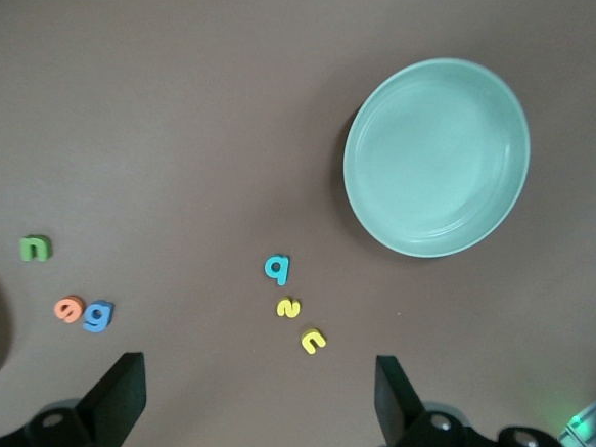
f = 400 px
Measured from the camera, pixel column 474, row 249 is 46 centimetres away.
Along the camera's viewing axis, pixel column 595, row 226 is 47 centimetres out.
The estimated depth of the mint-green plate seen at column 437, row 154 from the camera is 42 centimetres.
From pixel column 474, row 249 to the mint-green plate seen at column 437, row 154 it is 12 centimetres.
